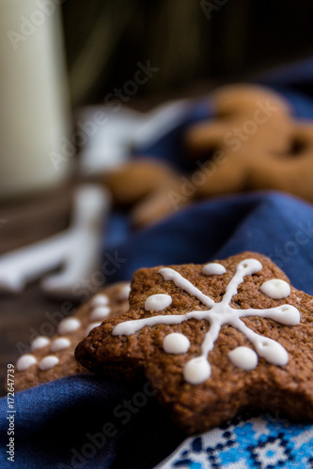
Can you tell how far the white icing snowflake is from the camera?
The white icing snowflake has a depth from the camera of 18.8 cm.
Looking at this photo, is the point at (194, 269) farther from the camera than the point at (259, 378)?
yes
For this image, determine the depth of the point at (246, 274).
The point at (246, 274) sits 20.1 cm from the camera.
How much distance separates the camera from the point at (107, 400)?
Looking through the camera, the point at (107, 400) is about 19.5 cm away.
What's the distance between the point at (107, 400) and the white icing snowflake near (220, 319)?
The point at (107, 400) and the white icing snowflake near (220, 319) sit about 3.6 cm from each other.
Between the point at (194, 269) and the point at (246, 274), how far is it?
Taking depth into account, the point at (246, 274) and the point at (194, 269) are 1.5 cm apart.
